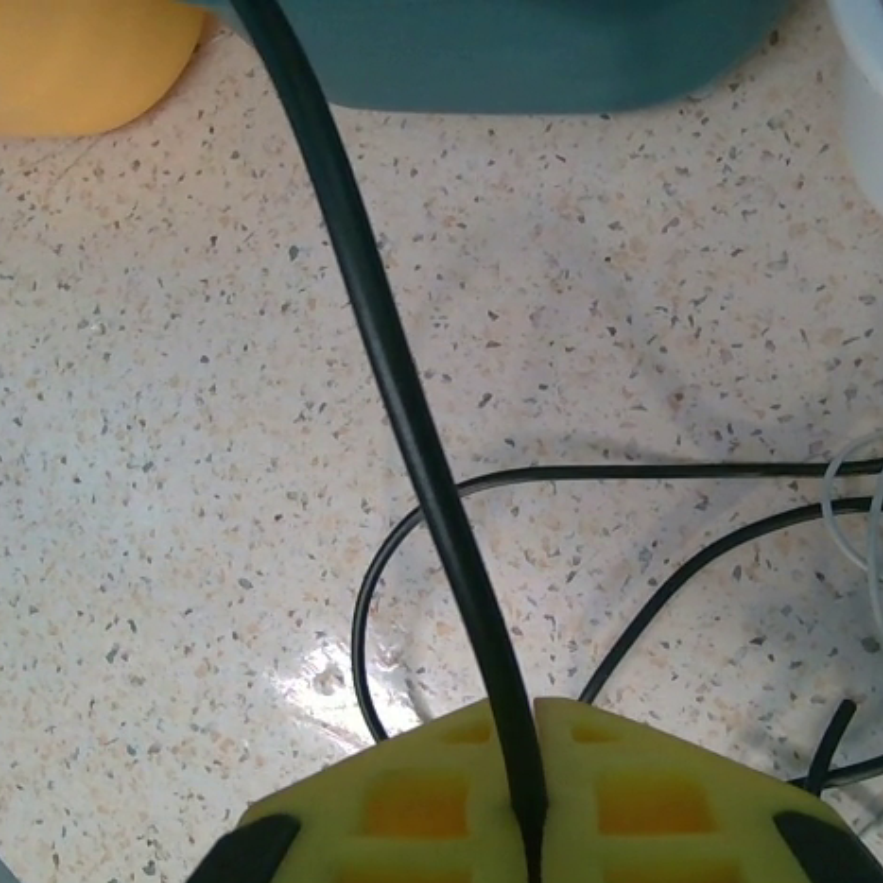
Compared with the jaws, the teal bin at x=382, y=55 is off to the left.
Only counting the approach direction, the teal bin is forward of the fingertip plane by 11.0 centimetres.
